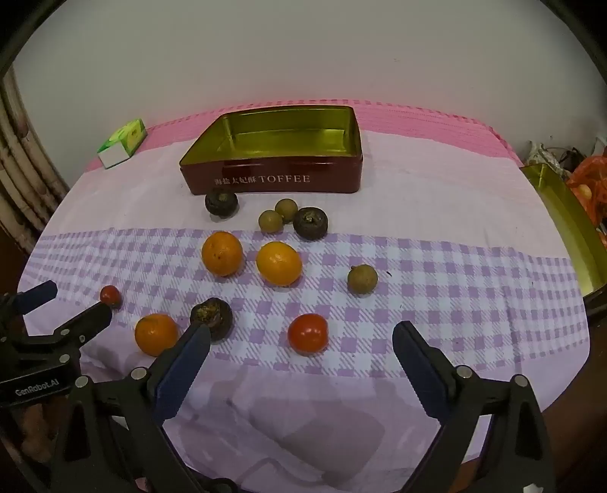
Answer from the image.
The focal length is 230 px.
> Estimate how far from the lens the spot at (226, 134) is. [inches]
14.9 in
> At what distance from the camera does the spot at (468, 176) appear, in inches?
11.2 in
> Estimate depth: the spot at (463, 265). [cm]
20.5 cm
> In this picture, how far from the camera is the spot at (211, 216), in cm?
26.9 cm
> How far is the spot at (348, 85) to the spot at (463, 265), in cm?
45.7 cm
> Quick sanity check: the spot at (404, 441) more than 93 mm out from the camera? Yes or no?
Yes
